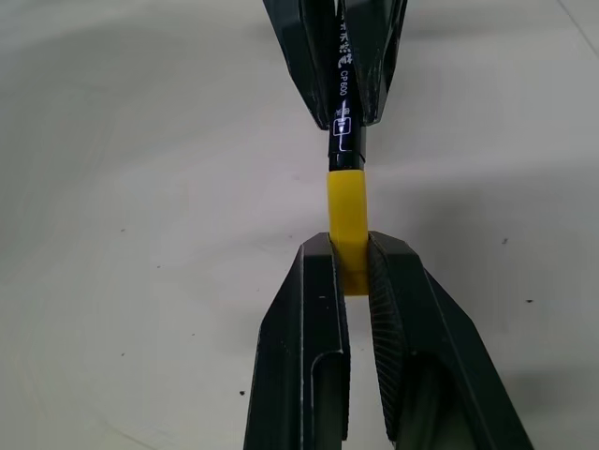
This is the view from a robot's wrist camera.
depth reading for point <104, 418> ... 13.4 cm
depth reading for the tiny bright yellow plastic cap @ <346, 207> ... 9.2 cm
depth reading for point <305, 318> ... 6.6 cm
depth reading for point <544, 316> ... 15.0 cm
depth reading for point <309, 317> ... 6.6 cm
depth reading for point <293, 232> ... 16.7 cm
